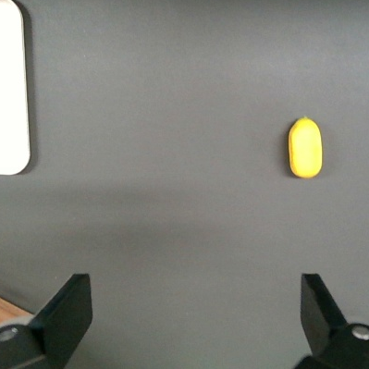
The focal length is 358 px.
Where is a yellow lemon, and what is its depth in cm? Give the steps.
Location: (304, 148)
Endpoints: (303, 117), (307, 178)
Size in the image = sqrt((307 - 303)^2 + (178 - 117)^2) = 61 px
True size ≈ 8.6 cm
Depth = focal length * true size / size in the image = 358 * 8.6 / 61 = 50.5 cm
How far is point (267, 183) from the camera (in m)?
0.54
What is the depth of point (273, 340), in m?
0.60
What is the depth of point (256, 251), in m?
0.57
